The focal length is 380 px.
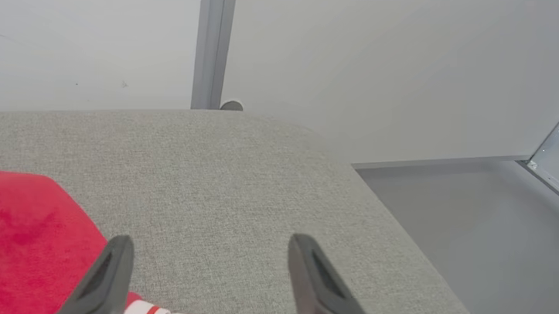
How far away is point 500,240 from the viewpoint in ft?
2.96

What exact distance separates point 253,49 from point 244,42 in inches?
0.73

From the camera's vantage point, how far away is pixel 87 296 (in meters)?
0.07

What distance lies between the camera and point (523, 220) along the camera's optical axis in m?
0.98

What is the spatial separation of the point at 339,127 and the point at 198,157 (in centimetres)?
47.0

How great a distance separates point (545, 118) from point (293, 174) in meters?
0.87

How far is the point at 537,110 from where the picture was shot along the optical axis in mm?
957

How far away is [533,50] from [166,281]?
85.3 cm

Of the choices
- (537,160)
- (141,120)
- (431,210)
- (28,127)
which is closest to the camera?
(28,127)

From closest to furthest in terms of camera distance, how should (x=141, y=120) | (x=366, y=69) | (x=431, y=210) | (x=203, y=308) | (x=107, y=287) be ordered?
(x=107, y=287), (x=203, y=308), (x=141, y=120), (x=366, y=69), (x=431, y=210)

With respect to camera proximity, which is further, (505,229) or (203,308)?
(505,229)

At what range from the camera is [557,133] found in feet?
3.42

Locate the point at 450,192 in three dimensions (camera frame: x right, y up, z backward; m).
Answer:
(0.393, -0.084, -0.992)

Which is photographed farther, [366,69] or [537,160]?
[537,160]

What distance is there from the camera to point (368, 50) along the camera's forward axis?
2.205 ft

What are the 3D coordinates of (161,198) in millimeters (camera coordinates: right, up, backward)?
(-87, -30, -274)

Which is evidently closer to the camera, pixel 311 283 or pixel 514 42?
pixel 311 283

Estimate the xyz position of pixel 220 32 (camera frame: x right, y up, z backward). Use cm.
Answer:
(-8.4, 17.6, -54.2)

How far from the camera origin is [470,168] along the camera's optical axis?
3.602ft

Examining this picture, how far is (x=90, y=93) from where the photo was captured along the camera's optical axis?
47.1cm

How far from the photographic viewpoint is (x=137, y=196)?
10.55 inches

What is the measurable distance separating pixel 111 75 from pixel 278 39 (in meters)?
0.26

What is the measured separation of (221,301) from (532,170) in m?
1.07
